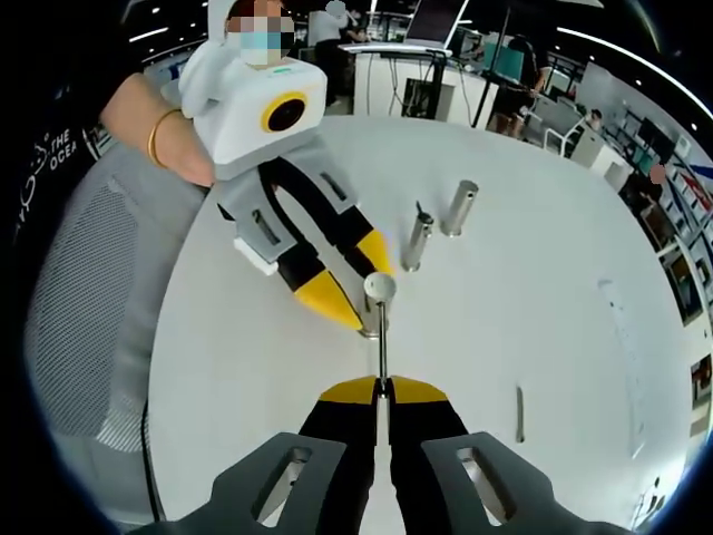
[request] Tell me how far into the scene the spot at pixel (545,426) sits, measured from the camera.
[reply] It's 13.8 centimetres away.
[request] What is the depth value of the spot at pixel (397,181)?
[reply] It's roughly 29.9 centimetres from the lens.
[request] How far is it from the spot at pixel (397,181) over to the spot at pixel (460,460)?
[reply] It comes to 30.8 centimetres.
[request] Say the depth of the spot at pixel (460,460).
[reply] The camera is 4.4 centimetres from the spot at pixel (460,460).
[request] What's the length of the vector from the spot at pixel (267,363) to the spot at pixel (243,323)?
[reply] 4.4 centimetres or so.
